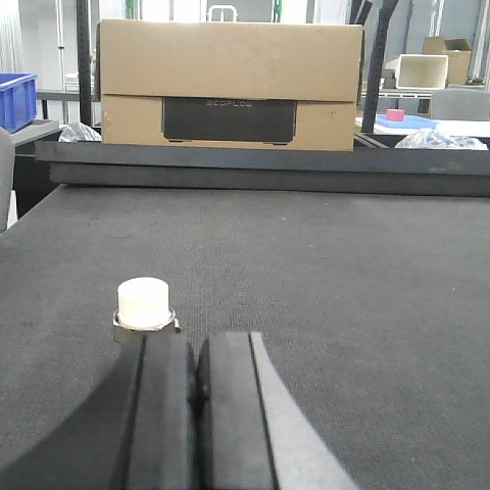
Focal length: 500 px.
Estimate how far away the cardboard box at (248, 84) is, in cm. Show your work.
Physical size ≈ 44.3 cm
Endpoints: (102, 81), (358, 88)
Apparent size = √((358 - 102)² + (88 - 81)²) = 256 px
Depth = focal length × physical size / apparent size = 500 × 44.3 / 256 = 86.5 cm
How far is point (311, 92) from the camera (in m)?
0.864
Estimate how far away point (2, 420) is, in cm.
33.3
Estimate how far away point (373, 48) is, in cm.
157.6
